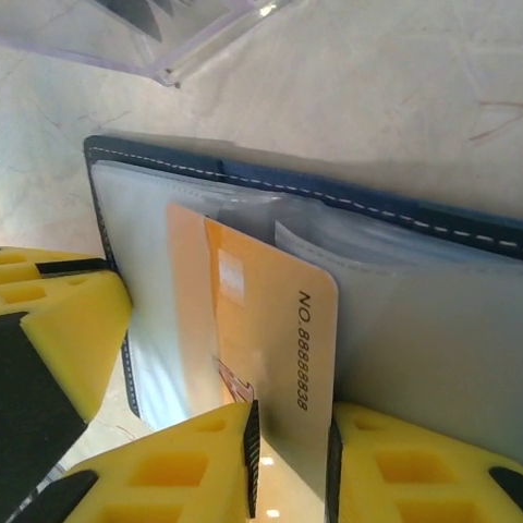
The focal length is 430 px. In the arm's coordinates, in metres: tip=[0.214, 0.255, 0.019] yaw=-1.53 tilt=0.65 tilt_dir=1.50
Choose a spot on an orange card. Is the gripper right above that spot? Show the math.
Orange card: pixel (267, 316)
Where the gripper would land: (290, 424)
Offset right in the image ~ -0.004 m
Offset up in the image ~ 0.026 m
Image right, in the arm's axes = (cos(yaw), sin(yaw)) = (cos(-1.53), sin(-1.53)) = (0.041, -0.999)
Image up, in the arm's axes = (-sin(yaw), cos(yaw)) = (0.999, 0.041)
Move = offset right * image right + offset up * image up = -0.004 * (0.041, -0.999) + 0.026 * (0.999, 0.041) = (0.026, 0.005) m
New position = tip + move = (0.214, 0.255) + (0.026, 0.005) = (0.240, 0.260) m
Length of the move = sqrt(0.026**2 + 0.005**2) = 0.026 m
Lined up (within 0.02 m)? 0.026 >= 0.02, so no
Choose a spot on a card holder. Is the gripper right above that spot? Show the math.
Card holder: pixel (430, 223)
Where the gripper would land: (290, 424)
Offset right in the image ~ 0.022 m
Offset up in the image ~ 0.047 m
Image right, in the arm's axes = (cos(yaw), sin(yaw)) = (cos(-1.53), sin(-1.53)) = (0.041, -0.999)
Image up, in the arm's axes = (-sin(yaw), cos(yaw)) = (0.999, 0.041)
Move = offset right * image right + offset up * image up = 0.022 * (0.041, -0.999) + 0.047 * (0.999, 0.041) = (0.048, -0.020) m
New position = tip + move = (0.214, 0.255) + (0.048, -0.020) = (0.262, 0.235) m
Length of the move = sqrt(0.048**2 + (-0.020)**2) = 0.052 m
Lined up (within 0.02 m)? 0.052 >= 0.02, so no
